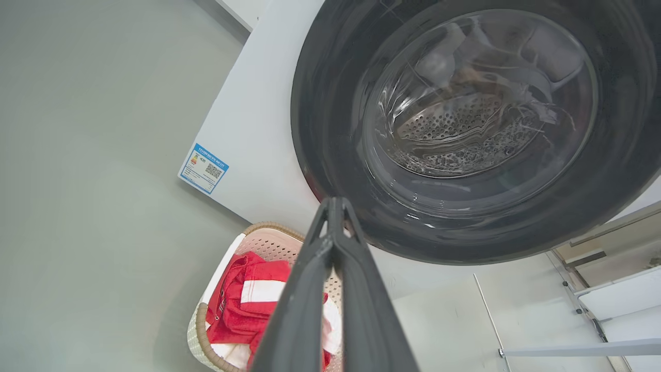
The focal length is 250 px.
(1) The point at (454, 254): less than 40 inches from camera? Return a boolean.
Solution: True
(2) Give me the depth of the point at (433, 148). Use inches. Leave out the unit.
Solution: 16.1
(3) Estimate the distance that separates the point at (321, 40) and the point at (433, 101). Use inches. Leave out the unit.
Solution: 7.0
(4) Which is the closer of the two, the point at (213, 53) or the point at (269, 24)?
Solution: point at (269, 24)
